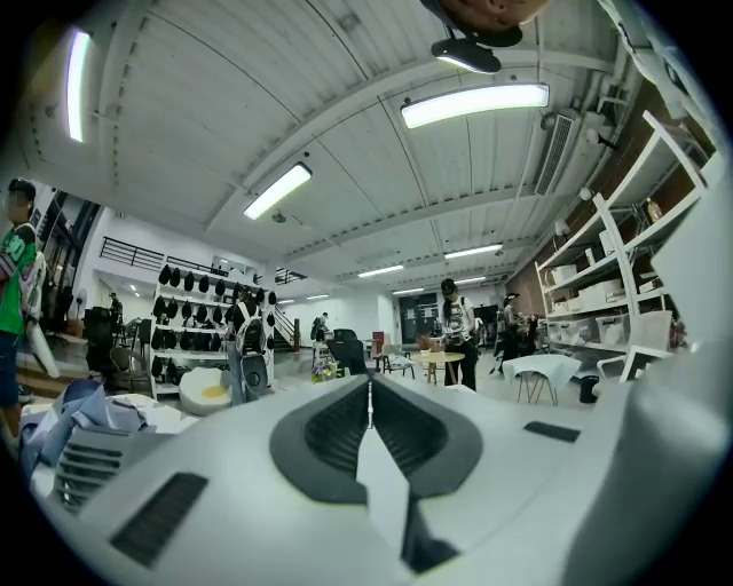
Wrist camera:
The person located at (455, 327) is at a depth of 1933 mm.
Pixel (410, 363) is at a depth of 2650 mm.
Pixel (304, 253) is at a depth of 3781 mm.
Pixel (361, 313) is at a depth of 4881 mm.
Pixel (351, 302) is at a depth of 5038 mm.
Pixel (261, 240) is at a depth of 3321 mm.
